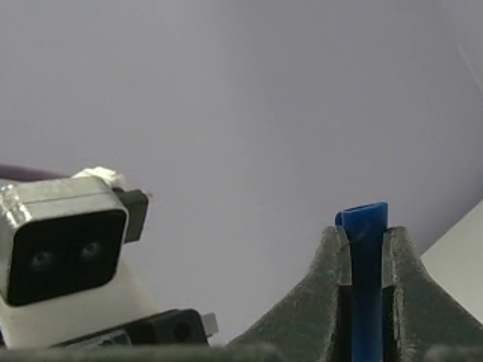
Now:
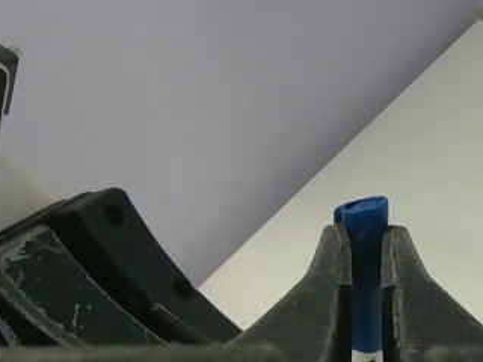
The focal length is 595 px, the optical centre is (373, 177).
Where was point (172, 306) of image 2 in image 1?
moved
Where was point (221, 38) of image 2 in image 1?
[287, 177]
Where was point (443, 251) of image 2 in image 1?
out of view
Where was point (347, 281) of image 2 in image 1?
on the gripper
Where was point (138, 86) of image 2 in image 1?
[214, 217]
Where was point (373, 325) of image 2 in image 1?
on the gripper
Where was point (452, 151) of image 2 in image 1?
out of view
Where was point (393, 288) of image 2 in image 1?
on the gripper
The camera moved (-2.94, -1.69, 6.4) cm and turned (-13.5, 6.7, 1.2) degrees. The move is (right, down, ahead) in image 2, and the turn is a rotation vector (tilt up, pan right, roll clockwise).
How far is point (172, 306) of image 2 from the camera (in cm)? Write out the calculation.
Match in image 1: it moved, so can't triangulate
Depth by eye ≈ 18.2 cm
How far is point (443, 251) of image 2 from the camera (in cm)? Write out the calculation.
Match in image 1: out of view, so can't triangulate
Depth by eye ≈ 52.7 cm
